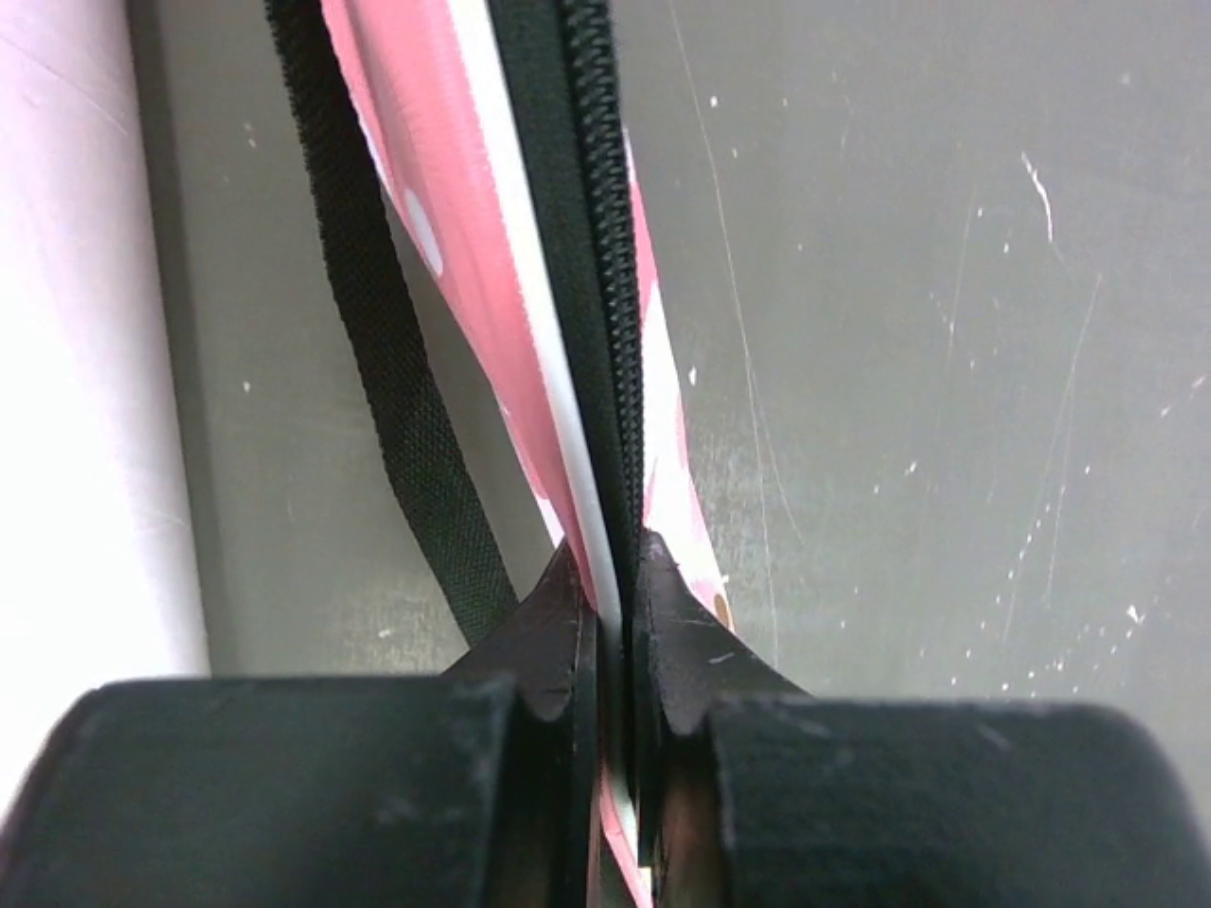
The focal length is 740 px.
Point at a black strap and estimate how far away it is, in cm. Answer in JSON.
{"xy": [422, 458], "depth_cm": 27.8}
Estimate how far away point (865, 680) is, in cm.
34.6
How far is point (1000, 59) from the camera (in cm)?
30.9
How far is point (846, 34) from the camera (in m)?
0.289
